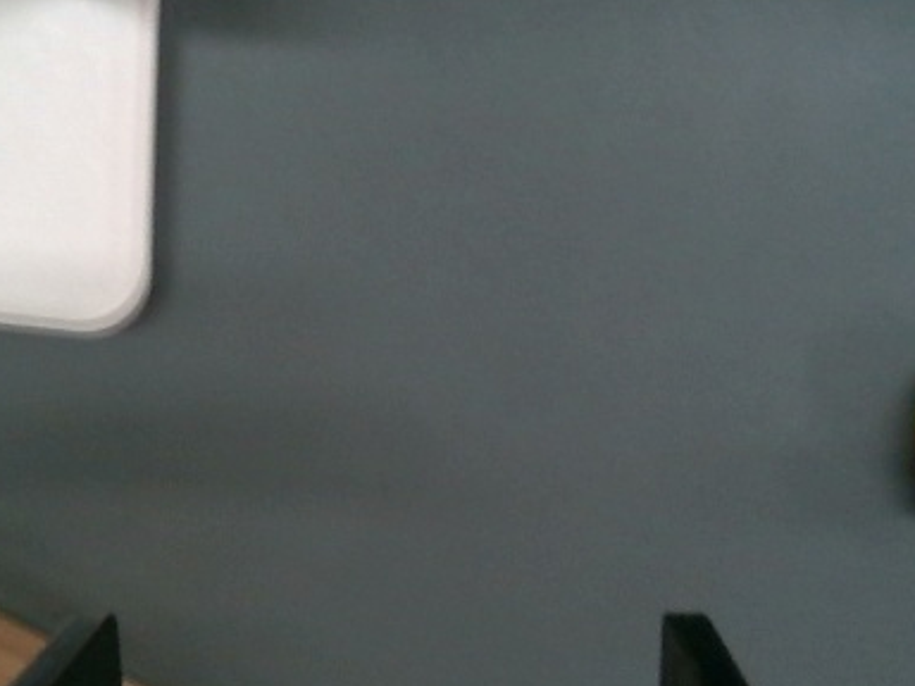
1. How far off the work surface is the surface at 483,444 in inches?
~0.0 in
